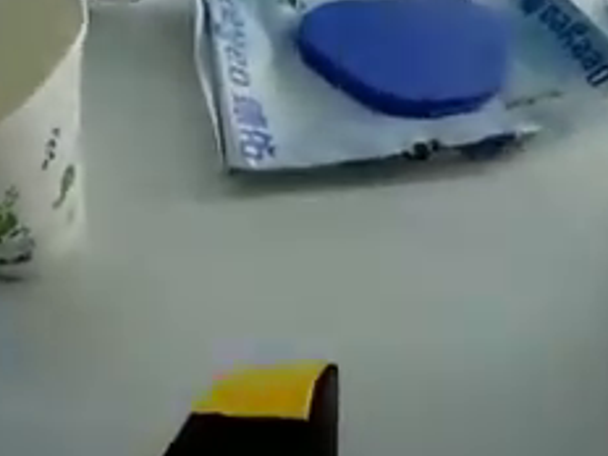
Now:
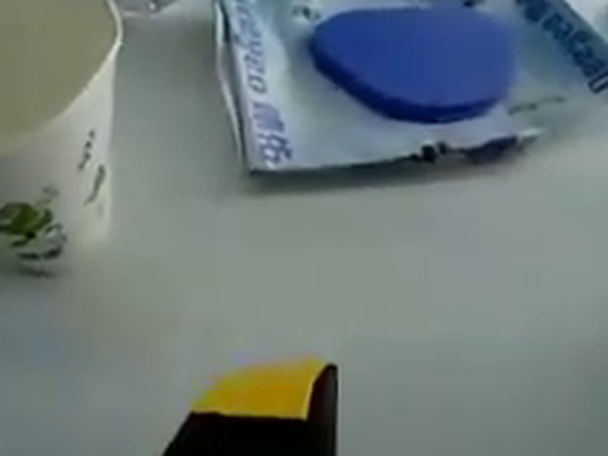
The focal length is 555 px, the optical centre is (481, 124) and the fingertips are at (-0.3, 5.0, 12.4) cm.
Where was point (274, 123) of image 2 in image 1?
[256, 118]
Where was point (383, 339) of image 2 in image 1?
[375, 342]
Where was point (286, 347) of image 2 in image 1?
[277, 351]
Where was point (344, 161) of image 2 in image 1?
[331, 158]
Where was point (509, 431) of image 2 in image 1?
[506, 438]
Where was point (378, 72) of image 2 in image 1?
[368, 64]
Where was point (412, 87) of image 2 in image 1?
[404, 81]
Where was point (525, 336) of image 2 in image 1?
[521, 340]
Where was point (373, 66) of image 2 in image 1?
[363, 59]
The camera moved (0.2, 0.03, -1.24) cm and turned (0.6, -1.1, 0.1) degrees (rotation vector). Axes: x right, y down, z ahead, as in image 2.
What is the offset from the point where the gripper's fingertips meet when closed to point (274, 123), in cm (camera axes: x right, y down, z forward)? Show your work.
In image 1: (256, 118)
Lens distortion: too large to triangulate
Estimated depth: about 20.8 cm
Right of the camera: about -8.2 cm
Down from the camera: about -0.1 cm
From the fingertips = (right, down, depth) - fingertips = (-8.2, -0.1, 20.8) - (-0.3, 5.0, 12.4) = (-7.9, -5.1, 8.4) cm
Between the fingers? no
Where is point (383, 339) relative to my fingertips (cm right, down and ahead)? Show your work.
In image 1: (375, 342)
Lens distortion: too large to triangulate
Estimated depth: about 18.1 cm
Right of the camera: about -3.4 cm
Down from the camera: about 7.5 cm
From the fingertips = (right, down, depth) - fingertips = (-3.4, 7.5, 18.1) - (-0.3, 5.0, 12.4) = (-3.1, 2.5, 5.7) cm
Between the fingers? no
